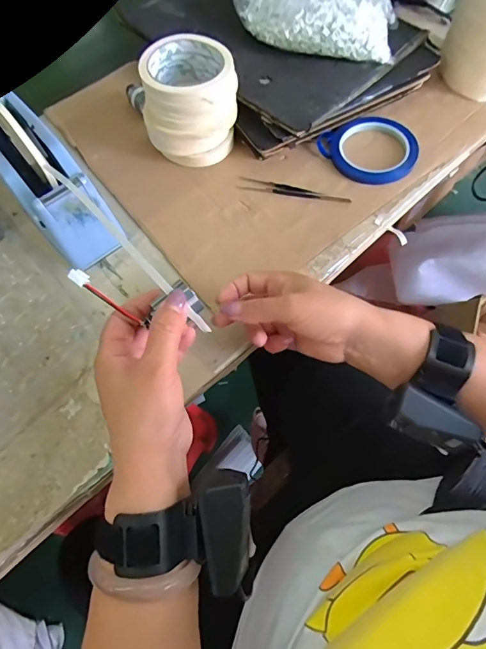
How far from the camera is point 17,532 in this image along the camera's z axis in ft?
1.086

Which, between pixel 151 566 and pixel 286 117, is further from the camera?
pixel 286 117

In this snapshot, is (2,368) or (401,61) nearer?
(2,368)

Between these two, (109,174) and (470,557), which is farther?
(109,174)

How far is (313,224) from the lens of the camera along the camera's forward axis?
1.431 feet

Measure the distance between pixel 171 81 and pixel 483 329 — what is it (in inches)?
32.55

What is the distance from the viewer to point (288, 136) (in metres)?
0.445

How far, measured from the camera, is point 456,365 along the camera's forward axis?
0.296 m

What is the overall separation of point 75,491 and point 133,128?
1.408 ft

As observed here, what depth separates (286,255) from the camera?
42.6cm

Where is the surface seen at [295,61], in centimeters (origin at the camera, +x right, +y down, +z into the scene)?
(6.5, -32.1, 47.9)

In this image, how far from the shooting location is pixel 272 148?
0.454 m

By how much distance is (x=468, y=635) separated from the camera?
0.185 meters

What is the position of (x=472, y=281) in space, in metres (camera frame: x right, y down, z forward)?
(0.524, -0.099, 0.896)

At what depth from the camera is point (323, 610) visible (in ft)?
0.885

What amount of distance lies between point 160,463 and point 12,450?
20.2 cm

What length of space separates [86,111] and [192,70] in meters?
0.170

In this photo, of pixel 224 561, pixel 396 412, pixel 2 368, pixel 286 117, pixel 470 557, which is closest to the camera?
pixel 470 557

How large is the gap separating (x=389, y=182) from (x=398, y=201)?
27 mm

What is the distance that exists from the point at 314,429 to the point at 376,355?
0.249 meters

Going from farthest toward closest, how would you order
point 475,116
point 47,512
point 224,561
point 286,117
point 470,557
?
point 475,116 > point 286,117 > point 47,512 > point 224,561 > point 470,557

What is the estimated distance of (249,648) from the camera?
1.097ft

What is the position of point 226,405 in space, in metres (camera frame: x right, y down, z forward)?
(-0.047, 0.226, 1.094)
